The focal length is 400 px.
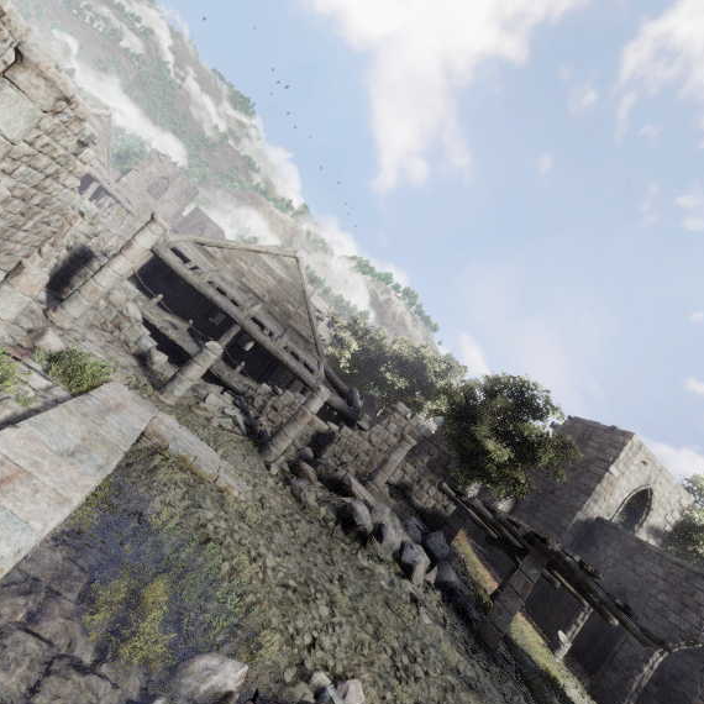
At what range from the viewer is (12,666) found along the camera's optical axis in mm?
3471

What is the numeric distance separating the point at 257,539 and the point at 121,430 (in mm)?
3408

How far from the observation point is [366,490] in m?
12.6

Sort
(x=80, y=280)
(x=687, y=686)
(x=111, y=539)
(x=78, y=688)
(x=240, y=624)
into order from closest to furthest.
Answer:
(x=78, y=688) → (x=111, y=539) → (x=240, y=624) → (x=80, y=280) → (x=687, y=686)

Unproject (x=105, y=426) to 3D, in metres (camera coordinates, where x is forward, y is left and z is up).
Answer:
(6.80, 4.24, -1.27)

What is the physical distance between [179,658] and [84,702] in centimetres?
133

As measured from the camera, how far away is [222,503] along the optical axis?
27.7 feet

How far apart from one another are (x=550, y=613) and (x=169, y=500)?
2010cm

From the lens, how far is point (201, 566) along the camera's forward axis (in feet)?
20.9

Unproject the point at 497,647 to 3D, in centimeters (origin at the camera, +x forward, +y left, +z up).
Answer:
(1181, -417, -849)

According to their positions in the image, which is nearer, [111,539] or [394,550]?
[111,539]

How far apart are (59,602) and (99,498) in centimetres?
185

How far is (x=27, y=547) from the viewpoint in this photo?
147 inches

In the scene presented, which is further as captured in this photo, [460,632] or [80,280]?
[80,280]

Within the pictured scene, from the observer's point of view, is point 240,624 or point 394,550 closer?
point 240,624

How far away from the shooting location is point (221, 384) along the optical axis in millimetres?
17984

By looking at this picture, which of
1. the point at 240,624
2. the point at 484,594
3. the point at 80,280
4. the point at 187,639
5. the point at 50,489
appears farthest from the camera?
the point at 484,594

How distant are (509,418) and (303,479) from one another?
427 inches

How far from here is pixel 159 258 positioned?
15.7m

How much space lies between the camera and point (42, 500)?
4301 millimetres

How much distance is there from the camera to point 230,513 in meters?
8.30

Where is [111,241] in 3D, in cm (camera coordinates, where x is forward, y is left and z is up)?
(3381, 2098, 969)

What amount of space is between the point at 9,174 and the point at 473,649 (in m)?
15.4
